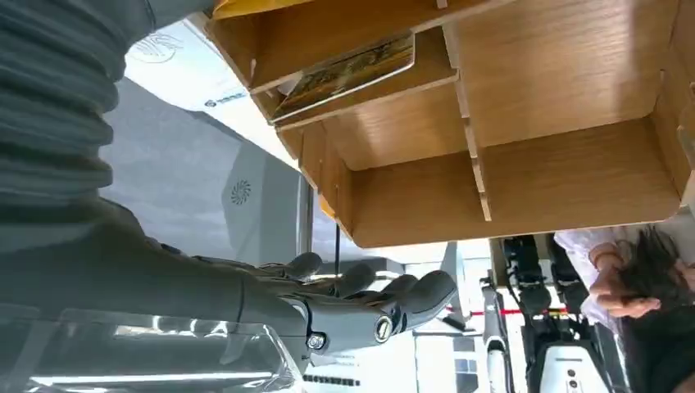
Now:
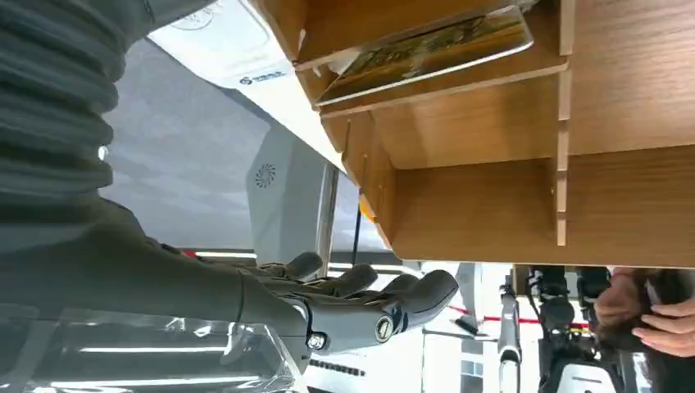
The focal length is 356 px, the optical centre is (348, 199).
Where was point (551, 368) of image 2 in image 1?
[535, 353]
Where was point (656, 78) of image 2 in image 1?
[539, 80]
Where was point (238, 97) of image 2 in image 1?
[206, 119]
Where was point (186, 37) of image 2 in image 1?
[152, 69]
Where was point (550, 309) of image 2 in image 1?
[528, 296]
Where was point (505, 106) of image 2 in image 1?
[431, 109]
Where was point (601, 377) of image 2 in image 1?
[581, 355]
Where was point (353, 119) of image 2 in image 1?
[305, 131]
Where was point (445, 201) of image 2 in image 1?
[394, 194]
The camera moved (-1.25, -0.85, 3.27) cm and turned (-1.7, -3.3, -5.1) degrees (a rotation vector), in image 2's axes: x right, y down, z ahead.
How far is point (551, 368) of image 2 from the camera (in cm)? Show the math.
Same point in image 1: (535, 353)
Lens distortion: small
Without the rotation = (535, 353) rotated by (1.7, 3.3, 5.1) degrees = (545, 362)
Shift in x = 545 - 551 = -6 px, too small to triangulate
Depth by eye ≈ 155.2 cm
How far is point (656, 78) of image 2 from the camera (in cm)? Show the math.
Same point in image 1: (539, 80)
Lens distortion: small
Without the rotation = (539, 80) rotated by (1.7, 3.3, 5.1) degrees = (579, 83)
Shift in x = 579 - 656 = -77 px
Pixels from centre = 579 - 348 = 231 px
Depth = (focal length · move right - pixels from centre · move ahead) / shift = (356 · (-1.25) - 231 · 3.27) / (-77) = (-445 - 755.37) / (-77) = -1200.37 / (-77) = 15.6 cm
